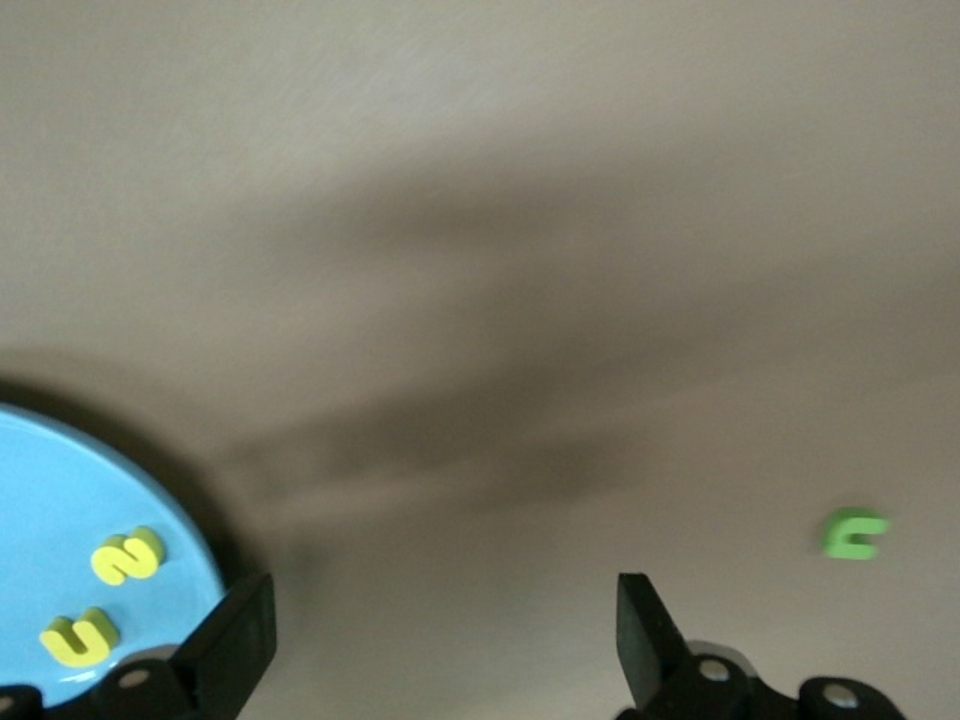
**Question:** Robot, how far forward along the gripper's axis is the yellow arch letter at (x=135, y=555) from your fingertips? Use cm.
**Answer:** ~6.7 cm

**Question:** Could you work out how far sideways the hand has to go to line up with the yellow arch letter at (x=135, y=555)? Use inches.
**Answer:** 5.2 in to the left

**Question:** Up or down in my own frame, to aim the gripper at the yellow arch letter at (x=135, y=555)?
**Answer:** down

